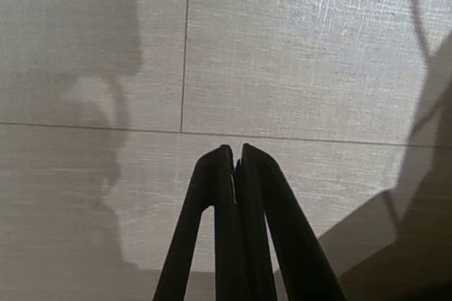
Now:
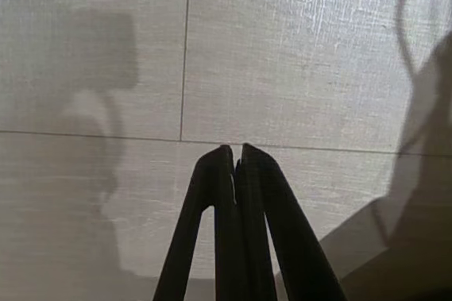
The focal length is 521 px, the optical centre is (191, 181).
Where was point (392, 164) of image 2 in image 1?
[399, 156]
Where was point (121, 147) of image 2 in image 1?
[120, 138]
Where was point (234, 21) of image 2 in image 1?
[237, 8]
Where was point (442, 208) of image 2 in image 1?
[450, 201]
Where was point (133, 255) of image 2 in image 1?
[134, 248]
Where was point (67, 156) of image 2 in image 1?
[64, 148]
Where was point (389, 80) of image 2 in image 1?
[397, 70]
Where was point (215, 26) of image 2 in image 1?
[217, 13]
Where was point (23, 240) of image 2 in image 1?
[20, 233]
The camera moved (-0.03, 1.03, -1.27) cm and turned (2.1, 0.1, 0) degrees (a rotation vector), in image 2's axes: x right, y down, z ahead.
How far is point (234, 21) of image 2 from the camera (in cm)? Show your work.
Match in image 1: (237, 8)
Lens distortion: small
Without the rotation = (237, 8) rotated by (-2.1, -0.1, 0) degrees = (236, 29)
Shift in y = 29 - 21 = 8 px, too small to triangulate
Depth ~ 41.6 cm
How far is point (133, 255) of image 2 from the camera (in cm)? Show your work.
Match in image 1: (134, 248)
Lens distortion: small
Without the rotation = (134, 248) rotated by (-2.1, -0.1, 0) degrees = (133, 268)
Shift in y = 268 - 255 = 13 px
Pixels from centre = 268 - 181 = 87 px
Depth = (focal length * move down - pixels from centre * move ahead) / shift = (521 * 1.03 - 87 * (-1.27)) / 13 = (536.63 - (-110.49)) / 13 = 647.12 / 13 = 49.8 cm
